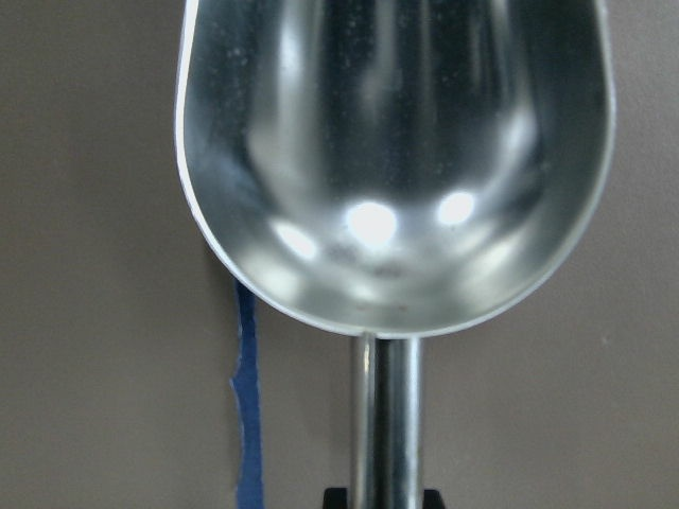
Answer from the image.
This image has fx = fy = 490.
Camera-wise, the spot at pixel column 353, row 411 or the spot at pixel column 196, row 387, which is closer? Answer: the spot at pixel column 353, row 411
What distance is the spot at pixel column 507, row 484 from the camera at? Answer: 7.0 inches
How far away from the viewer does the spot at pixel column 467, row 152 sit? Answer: 5.3 inches
